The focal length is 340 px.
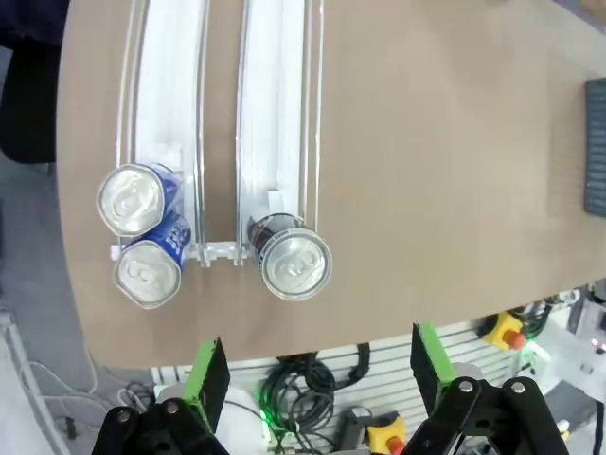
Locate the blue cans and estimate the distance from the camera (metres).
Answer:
(133, 199), 0.216 metres

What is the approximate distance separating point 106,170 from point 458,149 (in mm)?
447

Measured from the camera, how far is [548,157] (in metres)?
0.483

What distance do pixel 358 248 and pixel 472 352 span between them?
0.503 metres

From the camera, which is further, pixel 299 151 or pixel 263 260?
pixel 299 151

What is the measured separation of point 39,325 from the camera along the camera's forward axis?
3.776ft

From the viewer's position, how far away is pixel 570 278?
0.572 meters

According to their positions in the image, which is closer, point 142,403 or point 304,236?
point 304,236

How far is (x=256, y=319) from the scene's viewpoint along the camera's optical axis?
41.4 cm

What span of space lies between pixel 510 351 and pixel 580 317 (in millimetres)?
2283

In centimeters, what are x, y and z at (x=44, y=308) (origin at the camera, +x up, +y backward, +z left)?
(-27.3, -114.7, 114.7)

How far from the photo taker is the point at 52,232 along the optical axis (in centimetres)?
110.2

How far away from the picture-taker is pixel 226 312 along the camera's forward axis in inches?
15.82

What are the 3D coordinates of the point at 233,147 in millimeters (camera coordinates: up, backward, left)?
(107, -357, 84)

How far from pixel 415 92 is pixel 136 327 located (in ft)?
1.504

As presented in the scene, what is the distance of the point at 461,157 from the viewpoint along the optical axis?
436 millimetres

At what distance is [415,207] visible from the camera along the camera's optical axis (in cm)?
43.4

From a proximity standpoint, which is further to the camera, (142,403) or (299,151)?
(142,403)

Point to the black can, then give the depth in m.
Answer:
(294,265), 0.251 m
